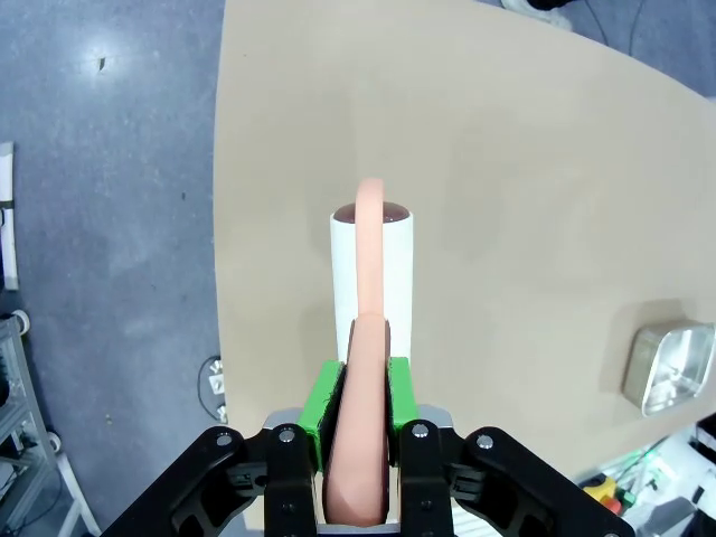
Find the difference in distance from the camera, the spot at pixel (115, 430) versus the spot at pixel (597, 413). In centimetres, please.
about 71.3 centimetres

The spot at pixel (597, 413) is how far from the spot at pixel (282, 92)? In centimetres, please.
about 56.2 centimetres

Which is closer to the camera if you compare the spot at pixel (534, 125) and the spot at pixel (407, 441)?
the spot at pixel (407, 441)

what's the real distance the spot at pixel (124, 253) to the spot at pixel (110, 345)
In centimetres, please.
about 31.1 centimetres

